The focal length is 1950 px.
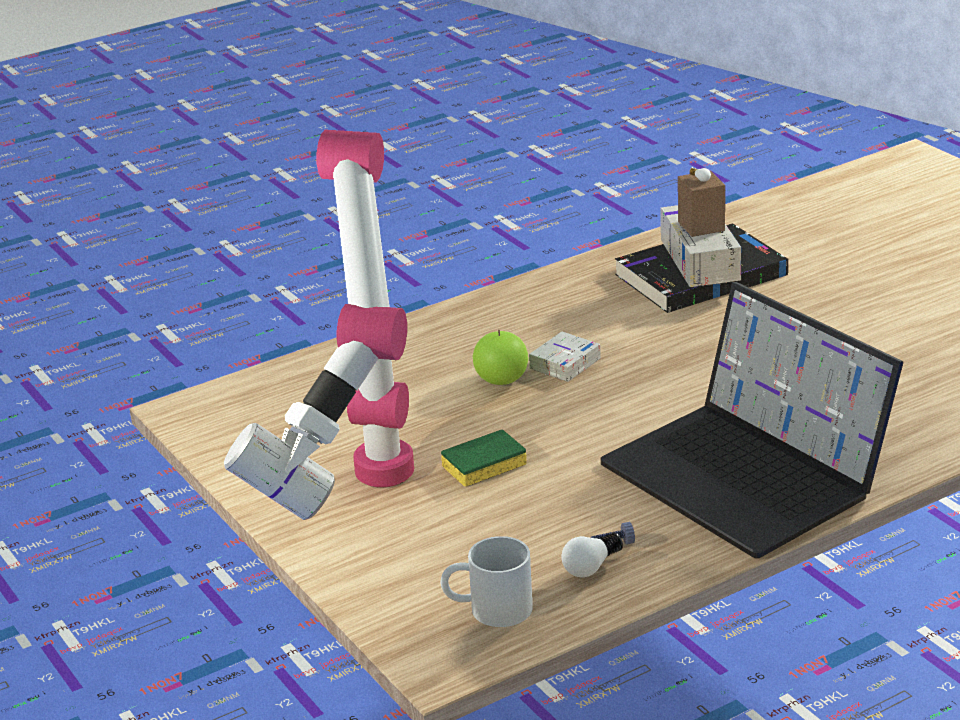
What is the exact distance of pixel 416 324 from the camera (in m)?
3.128

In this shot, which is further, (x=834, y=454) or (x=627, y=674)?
(x=627, y=674)

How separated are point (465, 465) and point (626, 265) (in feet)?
2.069

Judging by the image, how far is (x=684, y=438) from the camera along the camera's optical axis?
2769 mm

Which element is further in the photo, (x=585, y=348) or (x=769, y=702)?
(x=769, y=702)

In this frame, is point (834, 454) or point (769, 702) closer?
point (834, 454)

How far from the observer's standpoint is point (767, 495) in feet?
8.640

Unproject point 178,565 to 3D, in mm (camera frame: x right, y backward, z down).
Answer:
(-641, -4151, 437)

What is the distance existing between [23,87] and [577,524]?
176.22 inches

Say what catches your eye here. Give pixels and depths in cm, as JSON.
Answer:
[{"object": "mug", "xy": [496, 581], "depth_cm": 240.1}, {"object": "laptop", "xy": [771, 429], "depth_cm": 274.8}]

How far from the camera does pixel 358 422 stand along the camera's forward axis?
2.692 meters

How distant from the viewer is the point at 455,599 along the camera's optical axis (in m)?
2.452

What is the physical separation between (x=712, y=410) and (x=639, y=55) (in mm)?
3893

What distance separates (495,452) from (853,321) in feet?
2.220

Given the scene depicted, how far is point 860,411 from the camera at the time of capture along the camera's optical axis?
262.1 cm

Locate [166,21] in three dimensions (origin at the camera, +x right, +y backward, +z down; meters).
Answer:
(-1.141, -7.102, -1.232)

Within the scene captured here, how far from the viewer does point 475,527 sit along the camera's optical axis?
2.627 metres

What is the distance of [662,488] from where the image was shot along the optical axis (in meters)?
2.662
